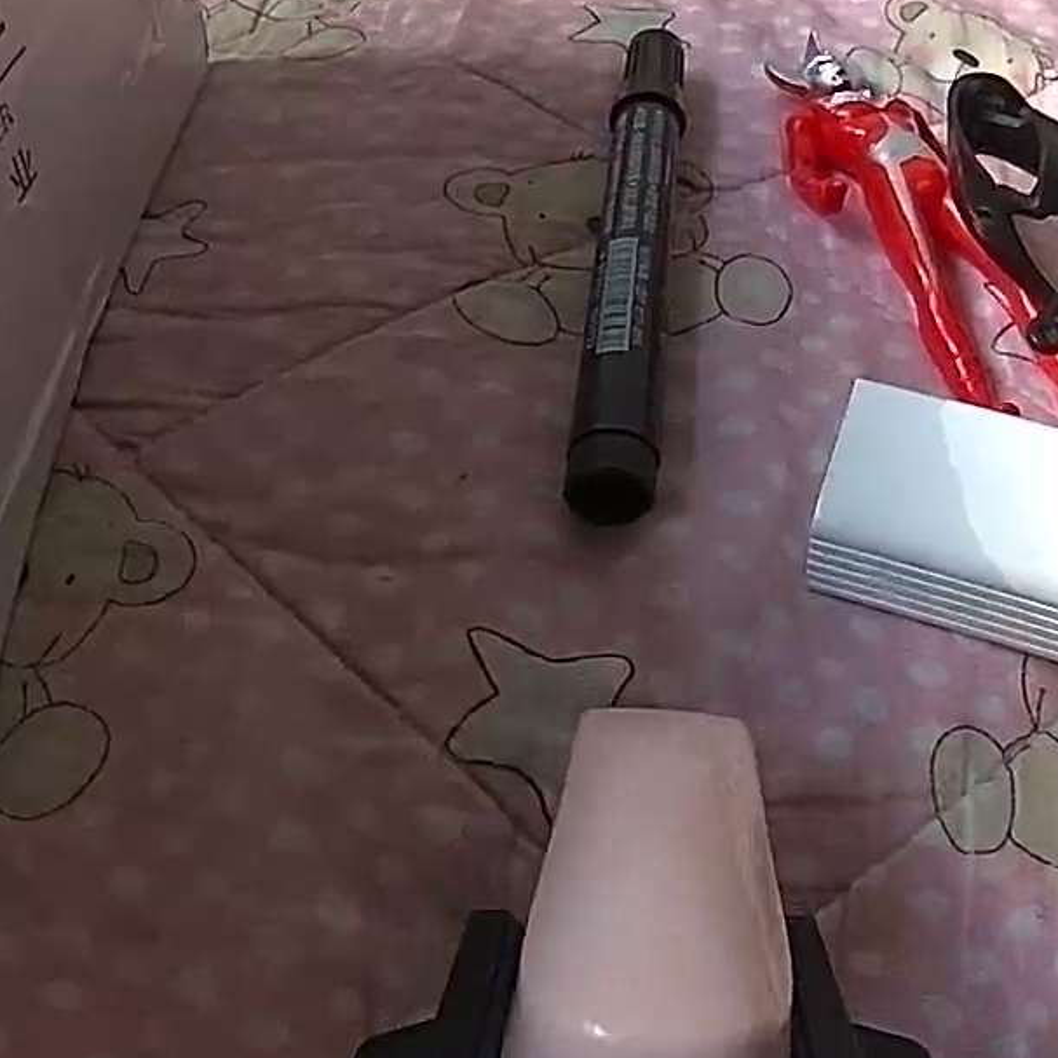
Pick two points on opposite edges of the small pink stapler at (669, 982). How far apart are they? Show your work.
Real size ~ 2.5 cm
Endpoints: (518, 982), (790, 982)
Apparent size = 790 - 518 = 272 px
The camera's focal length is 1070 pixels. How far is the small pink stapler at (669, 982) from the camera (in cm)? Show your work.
Depth = focal length * real size / apparent size = 1070 * 2.5 / 272 = 9.8 cm
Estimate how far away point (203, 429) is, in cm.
16.3
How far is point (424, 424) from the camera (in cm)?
16.6
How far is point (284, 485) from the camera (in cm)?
15.8
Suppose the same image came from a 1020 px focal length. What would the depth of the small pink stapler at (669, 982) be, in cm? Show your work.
Depth = focal length * real size / apparent size = 1020 * 2.5 / 272 = 9.4 cm
